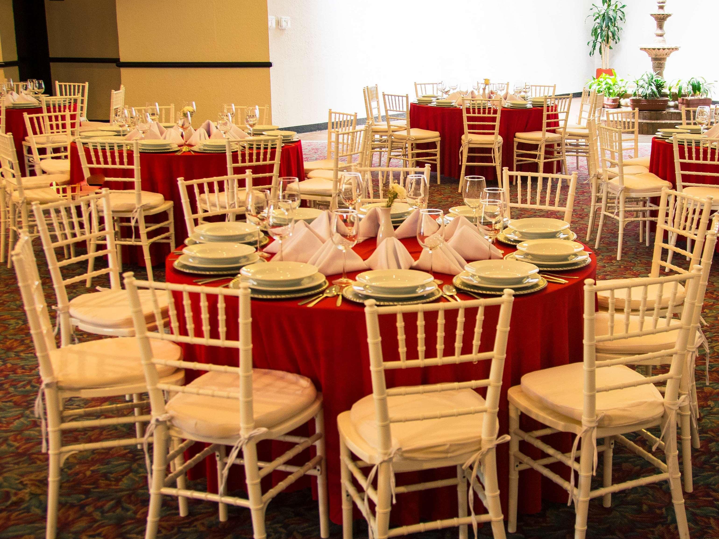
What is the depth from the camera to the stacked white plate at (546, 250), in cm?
281.8
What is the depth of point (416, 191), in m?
3.096
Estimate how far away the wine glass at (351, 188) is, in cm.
299.4
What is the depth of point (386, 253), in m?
2.721
